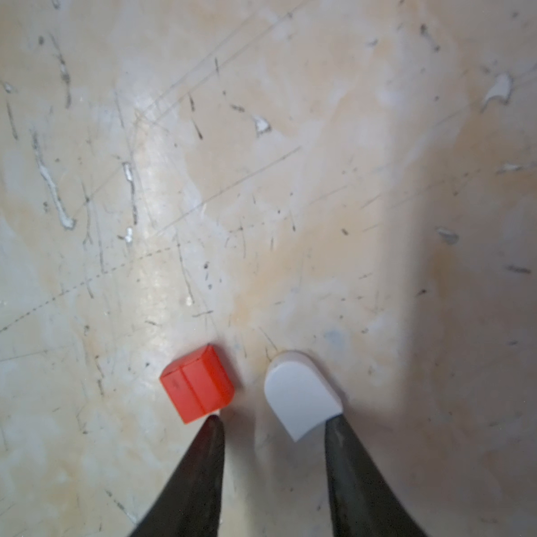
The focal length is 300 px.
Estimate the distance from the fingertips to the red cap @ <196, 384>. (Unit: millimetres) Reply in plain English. Around 29 millimeters, I'd say.
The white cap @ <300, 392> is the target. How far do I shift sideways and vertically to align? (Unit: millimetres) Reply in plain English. Move 8 millimeters right and 13 millimeters up.
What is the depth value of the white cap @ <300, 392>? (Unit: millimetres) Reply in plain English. It's roughly 92 millimeters from the lens.
